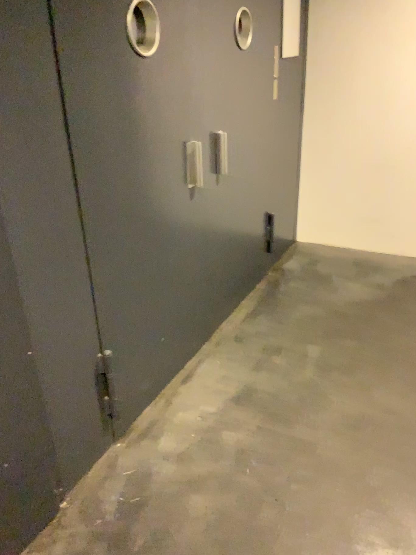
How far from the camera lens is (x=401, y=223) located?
352 centimetres

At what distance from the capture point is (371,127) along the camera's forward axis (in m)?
3.37

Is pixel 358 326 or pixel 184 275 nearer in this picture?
pixel 184 275

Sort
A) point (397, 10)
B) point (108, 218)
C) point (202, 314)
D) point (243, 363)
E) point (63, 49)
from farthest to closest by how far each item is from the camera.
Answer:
point (397, 10) > point (202, 314) > point (243, 363) > point (108, 218) > point (63, 49)

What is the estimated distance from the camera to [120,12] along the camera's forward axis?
1611 millimetres

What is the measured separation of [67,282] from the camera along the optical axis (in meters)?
1.65

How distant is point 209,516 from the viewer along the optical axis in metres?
1.72

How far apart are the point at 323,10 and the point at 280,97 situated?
2.12 ft

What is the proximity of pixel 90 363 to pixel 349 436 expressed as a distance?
3.58 feet

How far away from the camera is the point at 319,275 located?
3.38 metres

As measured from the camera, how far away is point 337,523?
5.51ft

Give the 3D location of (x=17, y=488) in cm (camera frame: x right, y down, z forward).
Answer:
(-60, 67, 157)

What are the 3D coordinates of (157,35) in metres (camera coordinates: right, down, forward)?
(-0.19, -0.91, 1.82)

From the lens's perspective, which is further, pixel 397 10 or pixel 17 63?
pixel 397 10

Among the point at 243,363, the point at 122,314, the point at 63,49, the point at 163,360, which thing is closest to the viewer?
the point at 63,49

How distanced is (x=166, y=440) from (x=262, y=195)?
1.74m

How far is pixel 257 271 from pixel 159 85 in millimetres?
1704

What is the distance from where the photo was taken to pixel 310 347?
2621mm

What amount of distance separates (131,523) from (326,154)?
9.25 feet

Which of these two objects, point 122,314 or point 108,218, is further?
point 122,314

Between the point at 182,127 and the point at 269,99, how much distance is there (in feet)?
3.60

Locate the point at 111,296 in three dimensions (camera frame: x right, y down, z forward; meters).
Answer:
(-0.37, 0.07, 1.88)

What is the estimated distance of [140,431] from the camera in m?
2.09
